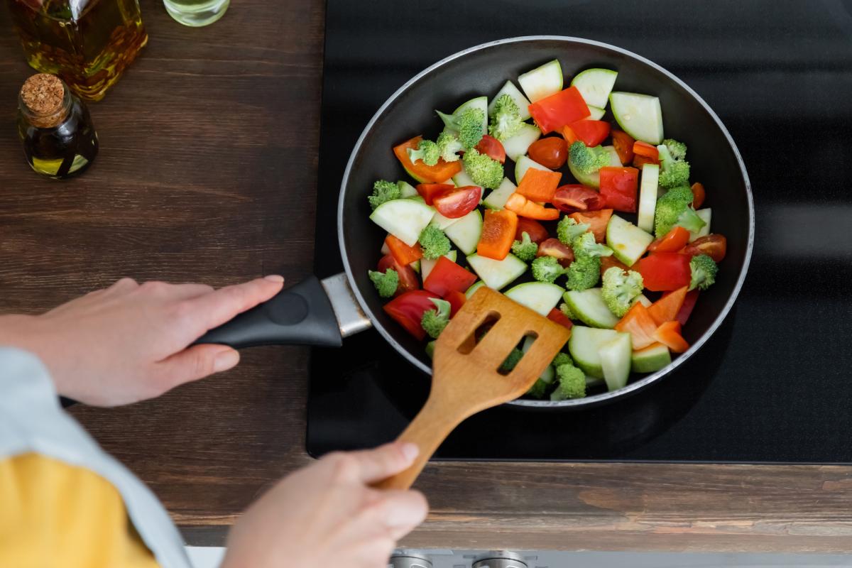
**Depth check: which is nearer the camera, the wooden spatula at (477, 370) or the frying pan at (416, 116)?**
the wooden spatula

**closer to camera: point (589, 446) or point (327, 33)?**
point (589, 446)

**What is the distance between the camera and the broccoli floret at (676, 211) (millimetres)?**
868 mm

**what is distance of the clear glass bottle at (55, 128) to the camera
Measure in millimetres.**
861 mm

